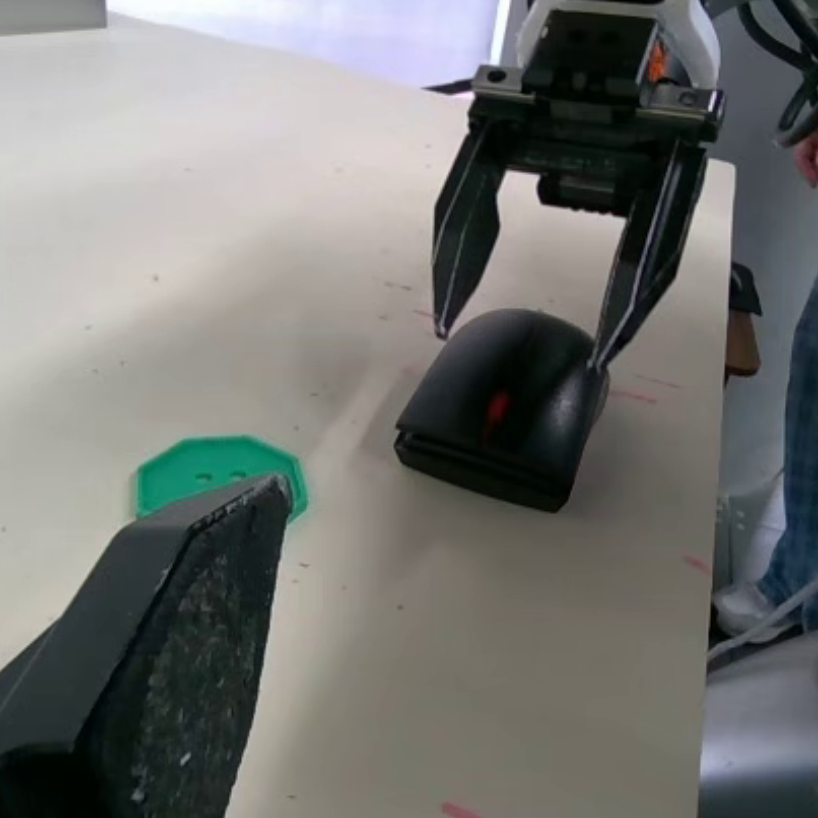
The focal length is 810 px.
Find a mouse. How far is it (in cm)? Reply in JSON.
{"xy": [506, 406], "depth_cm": 25.5}
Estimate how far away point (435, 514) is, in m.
0.238
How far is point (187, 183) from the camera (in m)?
0.432
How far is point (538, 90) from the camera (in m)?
0.234
